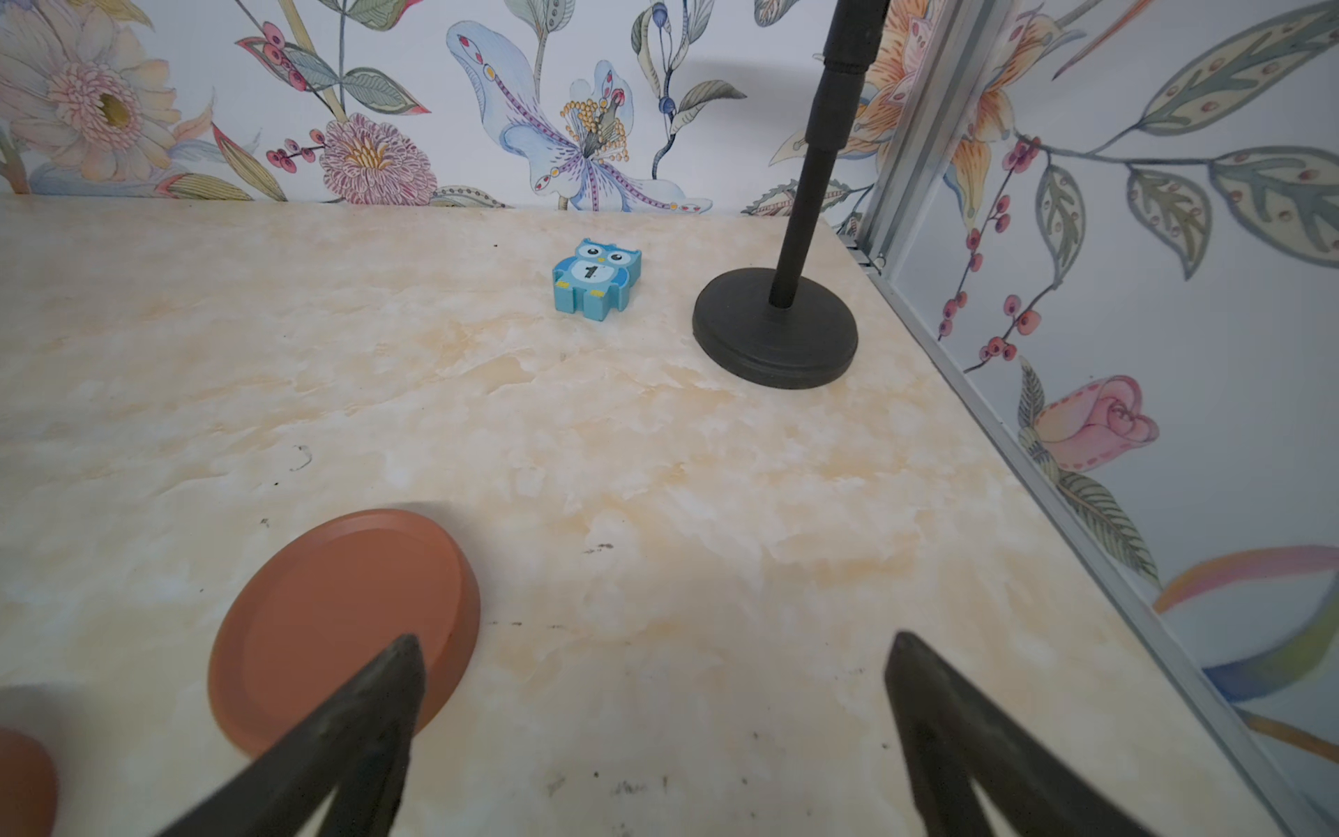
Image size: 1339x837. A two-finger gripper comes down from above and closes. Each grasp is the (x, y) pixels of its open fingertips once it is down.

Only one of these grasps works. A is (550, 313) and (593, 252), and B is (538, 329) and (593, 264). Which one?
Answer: A

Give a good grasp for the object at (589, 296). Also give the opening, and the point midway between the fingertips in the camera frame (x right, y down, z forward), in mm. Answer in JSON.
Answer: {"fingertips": [[548, 283], [633, 307]], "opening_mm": 67, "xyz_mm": [-46, -72, 340]}

